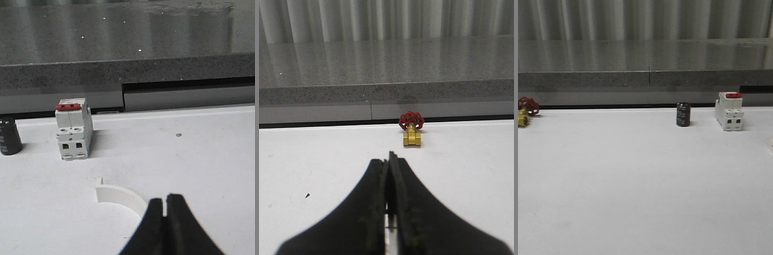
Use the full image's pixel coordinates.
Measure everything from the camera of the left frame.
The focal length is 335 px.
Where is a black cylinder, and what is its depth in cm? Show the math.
Location: (8, 136)
Edges: (1, 117), (12, 155)
Size in pixels = √((12 − 1)² + (155 − 117)²) = 40 px
True size ≈ 5.5 cm
Distance from the camera = focal length × true size ÷ size in pixels = 335 × 5.5 ÷ 40 = 46.1 cm
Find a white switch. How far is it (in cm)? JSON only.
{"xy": [73, 130], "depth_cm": 44.7}
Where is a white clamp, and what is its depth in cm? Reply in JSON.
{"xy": [117, 197], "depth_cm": 37.7}
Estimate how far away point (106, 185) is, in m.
0.380
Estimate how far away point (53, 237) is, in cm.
34.3
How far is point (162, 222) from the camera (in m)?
0.094
